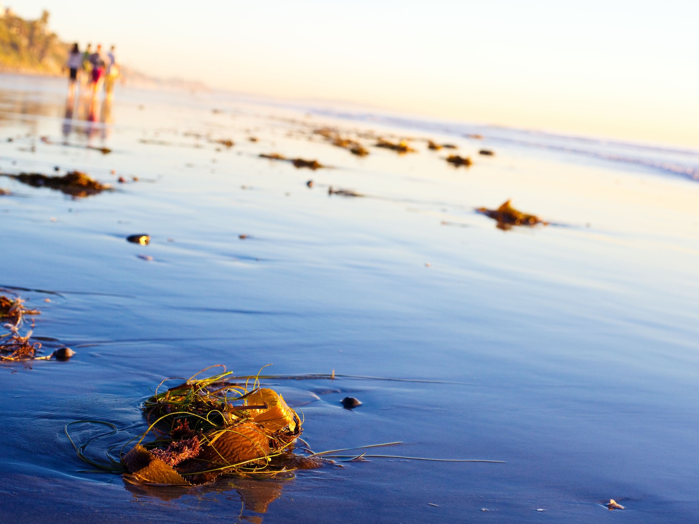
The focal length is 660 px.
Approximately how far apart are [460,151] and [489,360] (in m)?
22.9

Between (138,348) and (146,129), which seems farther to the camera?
(146,129)

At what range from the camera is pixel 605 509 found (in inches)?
99.7

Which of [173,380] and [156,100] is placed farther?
[156,100]

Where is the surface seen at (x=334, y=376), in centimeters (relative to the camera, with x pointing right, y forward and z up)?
(-8, 350, -61)

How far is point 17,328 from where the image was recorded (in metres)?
3.51

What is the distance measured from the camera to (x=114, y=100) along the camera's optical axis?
3116cm

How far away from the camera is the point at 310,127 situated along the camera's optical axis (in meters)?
30.7

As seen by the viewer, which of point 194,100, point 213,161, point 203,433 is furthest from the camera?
point 194,100

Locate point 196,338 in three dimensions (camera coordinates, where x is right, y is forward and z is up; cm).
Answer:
(-88, 379, -44)

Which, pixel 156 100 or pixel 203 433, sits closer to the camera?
pixel 203 433

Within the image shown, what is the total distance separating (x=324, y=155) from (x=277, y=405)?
14223 mm

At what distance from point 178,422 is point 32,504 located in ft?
2.05

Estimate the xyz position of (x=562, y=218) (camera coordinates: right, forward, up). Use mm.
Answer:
(3406, 10544, 698)

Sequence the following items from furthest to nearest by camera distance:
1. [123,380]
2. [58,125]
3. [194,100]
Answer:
[194,100]
[58,125]
[123,380]

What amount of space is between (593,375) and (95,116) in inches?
706

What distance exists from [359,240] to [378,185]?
5.01 metres

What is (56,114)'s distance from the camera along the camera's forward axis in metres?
18.0

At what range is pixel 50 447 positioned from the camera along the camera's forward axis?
8.00 feet

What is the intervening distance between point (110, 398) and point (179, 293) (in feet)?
5.66

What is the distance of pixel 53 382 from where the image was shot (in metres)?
2.96

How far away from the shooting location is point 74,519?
2.02m

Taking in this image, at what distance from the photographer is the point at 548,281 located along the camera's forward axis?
6.29 metres
